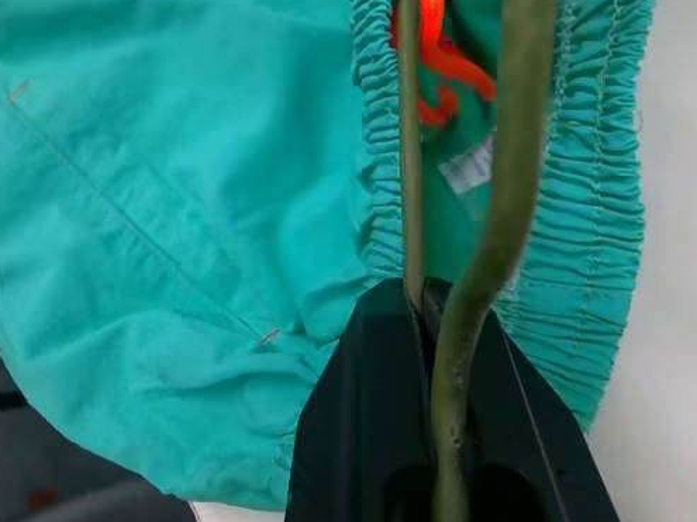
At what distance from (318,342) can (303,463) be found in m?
0.07

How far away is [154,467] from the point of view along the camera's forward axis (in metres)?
0.12

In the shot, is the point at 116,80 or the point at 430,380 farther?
the point at 116,80

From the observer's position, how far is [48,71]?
15.9 centimetres

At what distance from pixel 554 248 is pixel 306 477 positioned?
0.07 metres

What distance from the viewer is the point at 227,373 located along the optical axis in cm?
12.6

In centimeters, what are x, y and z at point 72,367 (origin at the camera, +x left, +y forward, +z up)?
(6.7, 13.5, -2.6)

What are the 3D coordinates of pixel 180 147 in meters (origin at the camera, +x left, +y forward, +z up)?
(0.046, 0.152, 0.031)

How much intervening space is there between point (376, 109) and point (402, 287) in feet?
0.12

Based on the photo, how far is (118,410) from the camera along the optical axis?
131mm

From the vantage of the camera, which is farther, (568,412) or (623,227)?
(623,227)

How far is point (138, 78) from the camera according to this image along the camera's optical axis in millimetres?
158

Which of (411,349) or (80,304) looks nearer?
(411,349)

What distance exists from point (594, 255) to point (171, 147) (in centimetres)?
11.2

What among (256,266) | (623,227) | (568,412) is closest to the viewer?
(568,412)

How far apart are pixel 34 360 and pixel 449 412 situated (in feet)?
0.38

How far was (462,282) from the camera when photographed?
63 millimetres

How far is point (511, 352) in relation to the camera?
0.230ft

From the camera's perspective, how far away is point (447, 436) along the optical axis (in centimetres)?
6.4

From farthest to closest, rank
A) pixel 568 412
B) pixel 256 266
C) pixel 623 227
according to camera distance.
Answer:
pixel 256 266 > pixel 623 227 > pixel 568 412

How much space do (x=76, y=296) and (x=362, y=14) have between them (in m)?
0.10

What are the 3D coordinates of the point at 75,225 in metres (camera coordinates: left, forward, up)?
(0.073, 0.148, 0.009)

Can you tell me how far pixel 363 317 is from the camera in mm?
78
